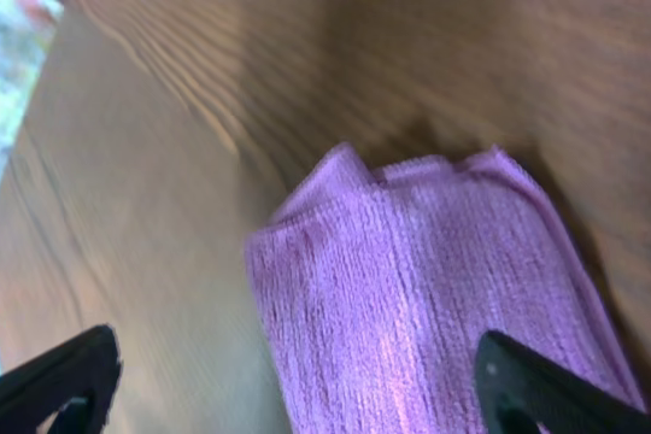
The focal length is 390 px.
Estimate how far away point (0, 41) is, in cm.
70.5
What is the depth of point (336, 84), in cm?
22.4
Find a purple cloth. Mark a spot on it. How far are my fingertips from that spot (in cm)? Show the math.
Where the fingertips would meet: pixel (290, 358), depth ~ 9.5 cm
Purple cloth: pixel (411, 254), depth ~ 14.5 cm
Forward = object depth - fingertip depth = 14.5 - 9.5 = 5.0 cm
Right of the fingertips ~ 4.5 cm
Down from the fingertips ~ -2.0 cm
Distance = sqrt(forward**2 + right**2 + down**2) = sqrt(5.0**2 + 4.5**2 + (-2.0)**2) = 7.0 cm
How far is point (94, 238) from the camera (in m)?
0.385
